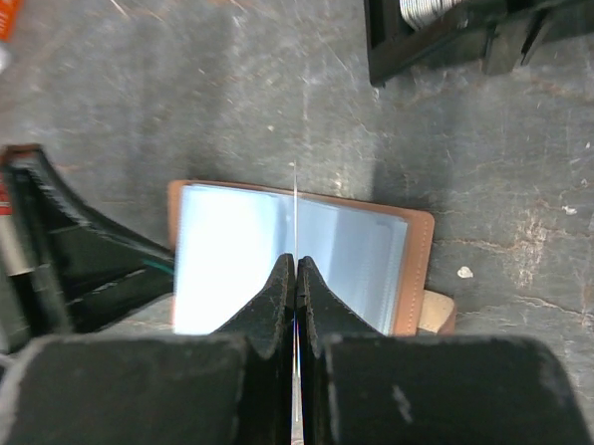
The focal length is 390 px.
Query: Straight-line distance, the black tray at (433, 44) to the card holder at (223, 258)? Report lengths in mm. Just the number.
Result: 161
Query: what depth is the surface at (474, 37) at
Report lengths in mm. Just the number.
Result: 141
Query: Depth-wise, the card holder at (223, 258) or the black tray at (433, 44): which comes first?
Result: black tray
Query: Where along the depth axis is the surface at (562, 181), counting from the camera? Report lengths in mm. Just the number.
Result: 179
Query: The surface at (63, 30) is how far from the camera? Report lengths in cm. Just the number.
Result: 29.6
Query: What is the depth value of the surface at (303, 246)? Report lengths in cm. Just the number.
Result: 23.2
